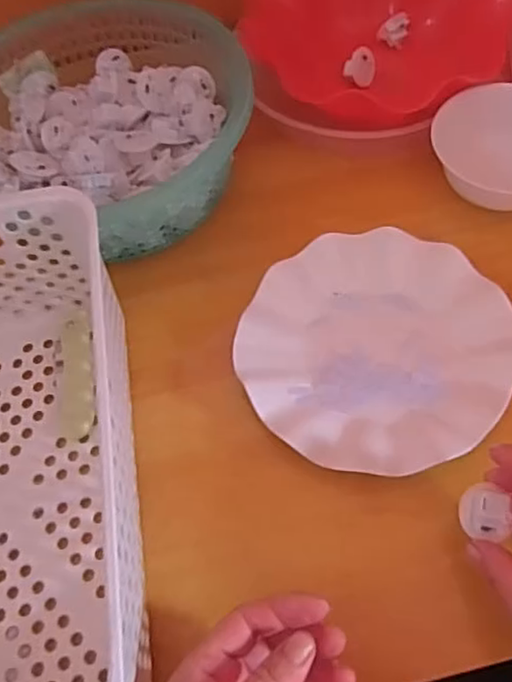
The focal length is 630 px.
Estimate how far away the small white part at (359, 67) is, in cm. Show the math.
Edges: (361, 46), (361, 88)
Physical span ≈ 3.8 cm
Span in the image = 88 − 46 = 42 px
Depth = focal length × physical span ÷ span in the image = 630 × 3.8 ÷ 42 = 57.0 cm
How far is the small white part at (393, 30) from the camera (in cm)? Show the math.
Edges: (406, 13), (385, 44)
Physical span ≈ 3.5 cm
Span in the image = √((406 − 385)² + (44 − 13)²) = 37 px
Depth = focal length × physical span ÷ span in the image = 630 × 3.5 ÷ 37 = 59.6 cm
